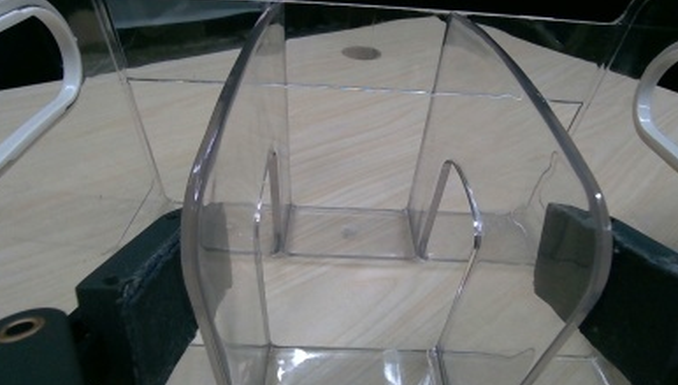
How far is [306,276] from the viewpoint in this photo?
8.38 inches

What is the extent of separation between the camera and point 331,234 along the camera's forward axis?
0.24 metres

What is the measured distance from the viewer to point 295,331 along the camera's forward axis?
0.19 m

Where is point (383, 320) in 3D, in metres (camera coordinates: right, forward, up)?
(0.023, 0.193, -0.065)

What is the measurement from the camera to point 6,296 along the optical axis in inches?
7.73

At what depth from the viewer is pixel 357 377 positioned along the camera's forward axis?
0.17 metres

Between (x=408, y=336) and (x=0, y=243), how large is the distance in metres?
0.23

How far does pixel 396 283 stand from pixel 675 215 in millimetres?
217

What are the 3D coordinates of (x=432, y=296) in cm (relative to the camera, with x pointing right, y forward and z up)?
(5.1, 20.5, -5.6)

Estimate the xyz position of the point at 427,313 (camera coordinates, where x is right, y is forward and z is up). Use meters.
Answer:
(0.046, 0.197, -0.063)

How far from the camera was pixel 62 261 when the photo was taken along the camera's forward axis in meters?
0.21

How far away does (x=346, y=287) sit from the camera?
0.21 metres

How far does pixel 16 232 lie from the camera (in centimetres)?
22.9

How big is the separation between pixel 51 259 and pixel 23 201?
0.210 feet

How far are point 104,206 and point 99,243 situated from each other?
0.105 feet

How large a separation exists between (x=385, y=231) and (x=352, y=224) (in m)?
0.02

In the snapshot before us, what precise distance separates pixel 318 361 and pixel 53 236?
0.577ft

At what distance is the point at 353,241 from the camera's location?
0.767ft
